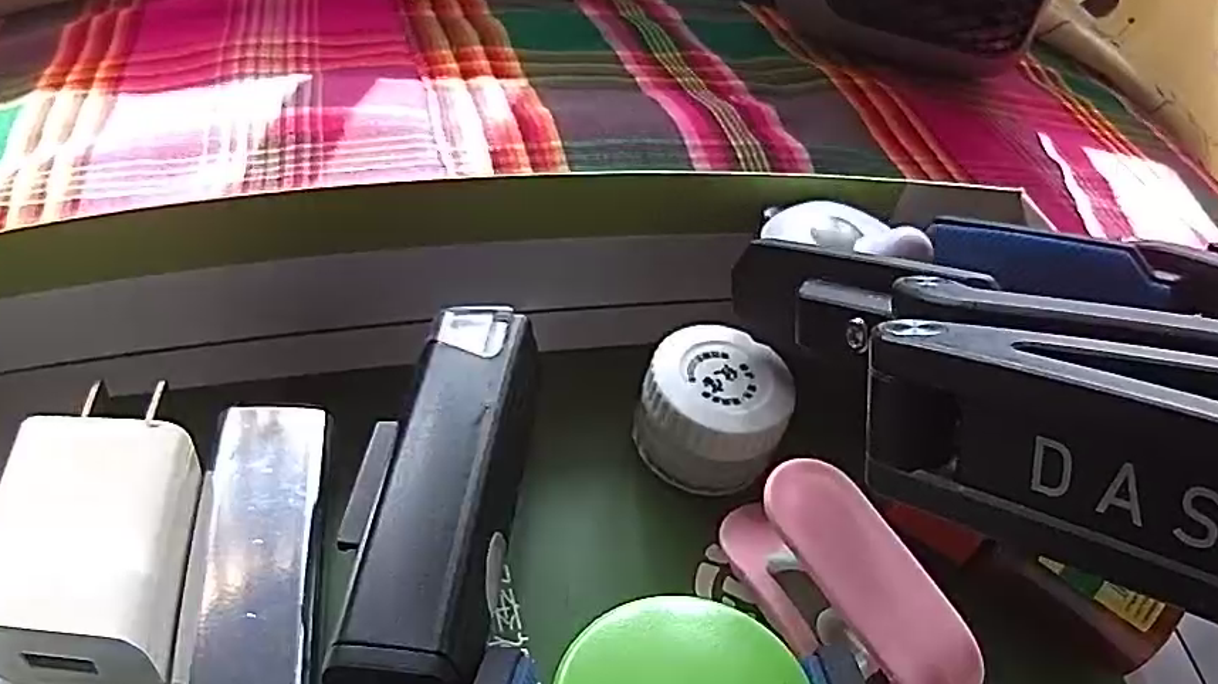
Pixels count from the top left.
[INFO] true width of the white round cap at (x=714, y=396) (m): 0.026
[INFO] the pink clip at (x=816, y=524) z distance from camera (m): 0.132
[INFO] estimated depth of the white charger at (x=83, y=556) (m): 0.104
